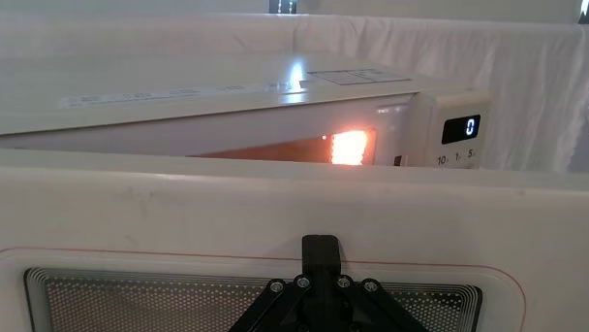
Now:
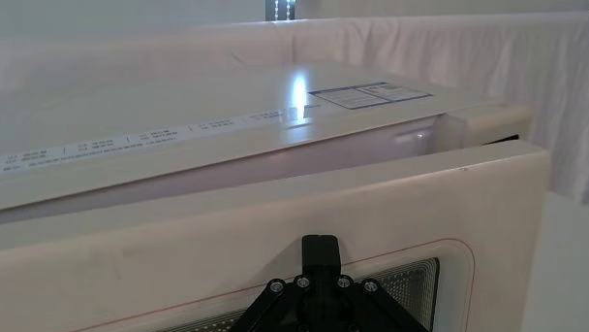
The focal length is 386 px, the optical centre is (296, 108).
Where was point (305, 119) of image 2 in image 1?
[301, 89]
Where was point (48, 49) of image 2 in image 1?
[79, 24]
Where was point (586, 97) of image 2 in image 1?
[564, 104]
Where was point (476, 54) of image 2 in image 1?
[461, 56]
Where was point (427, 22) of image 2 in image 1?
[417, 24]
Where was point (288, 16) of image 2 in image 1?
[290, 11]
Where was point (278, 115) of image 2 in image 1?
[277, 85]
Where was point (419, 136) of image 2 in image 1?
[397, 109]
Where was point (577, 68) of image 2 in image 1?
[557, 76]
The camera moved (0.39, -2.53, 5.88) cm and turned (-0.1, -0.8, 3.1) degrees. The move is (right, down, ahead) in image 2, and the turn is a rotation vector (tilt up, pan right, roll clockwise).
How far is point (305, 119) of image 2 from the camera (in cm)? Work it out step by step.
Match in image 1: (301, 89)
Lens distortion: small
With the camera's turn undone = (301, 89) rotated by (0.1, 0.8, -3.1) degrees = (305, 88)
Disparity in y = 88 - 119 = -31 px
Pixels from centre = 88 - 108 = -20 px
Depth = (focal length × move down - pixels from centre × move ahead) / disparity = (386 × (-2.53) - (-20) × 5.88) / (-31) = (-976.58 - (-117.6)) / (-31) = -858.98 / (-31) = 27.7 cm
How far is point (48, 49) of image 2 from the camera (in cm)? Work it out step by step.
Match in image 1: (79, 24)
Lens distortion: small
With the camera's turn undone = (79, 24) rotated by (0.1, 0.8, -3.1) degrees = (82, 36)
Disparity in x = 82 - 48 = 34 px
Pixels from centre = 82 - 296 = -214 px
Depth = (focal length × move right - pixels from centre × move ahead) / disparity = (386 × 0.39 - (-214) × 5.88) / 34 = (150.54 - (-1258.32)) / 34 = 1408.86 / 34 = 41.4 cm
